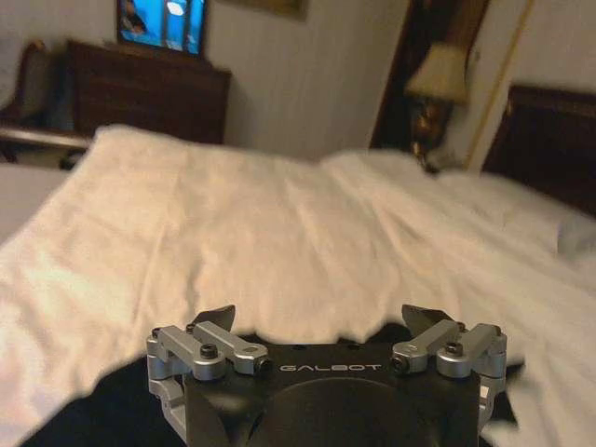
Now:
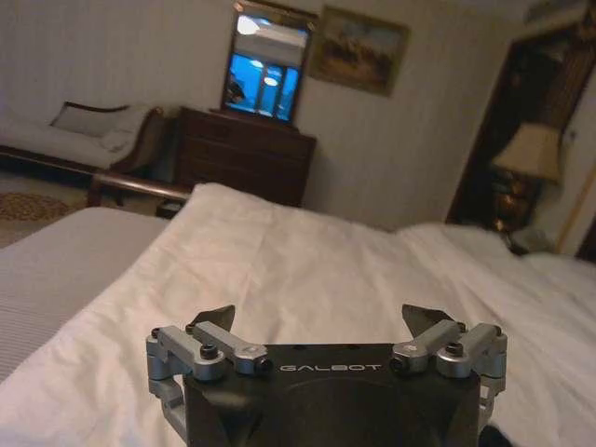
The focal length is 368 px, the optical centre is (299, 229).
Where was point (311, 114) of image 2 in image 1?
[223, 44]
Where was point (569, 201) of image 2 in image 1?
[475, 121]
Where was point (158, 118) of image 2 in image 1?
[40, 55]
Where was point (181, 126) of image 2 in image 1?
[71, 63]
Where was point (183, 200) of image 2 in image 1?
[83, 148]
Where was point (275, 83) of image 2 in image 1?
[180, 12]
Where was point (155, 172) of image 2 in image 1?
[50, 118]
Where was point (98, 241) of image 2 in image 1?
out of view
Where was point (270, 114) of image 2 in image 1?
[180, 48]
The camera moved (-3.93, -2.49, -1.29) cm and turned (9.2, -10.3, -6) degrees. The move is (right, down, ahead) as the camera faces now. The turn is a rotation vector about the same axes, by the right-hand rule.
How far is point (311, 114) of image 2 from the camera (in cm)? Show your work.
In image 1: (223, 44)
Lens distortion: small
Corrected for the turn = (223, 44) rotated by (-9.2, 10.3, 6) degrees = (308, 112)
Shift in x = 308 - 311 = -3 px, too small to triangulate
Depth by eye ~ 352.5 cm
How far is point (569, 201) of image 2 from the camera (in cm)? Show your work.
In image 1: (475, 121)
Lens distortion: small
Corrected for the turn = (475, 121) rotated by (-9.2, 10.3, 6) degrees = (566, 198)
Shift in x = 566 - 569 = -3 px, too small to triangulate
Depth by eye ~ 229.0 cm
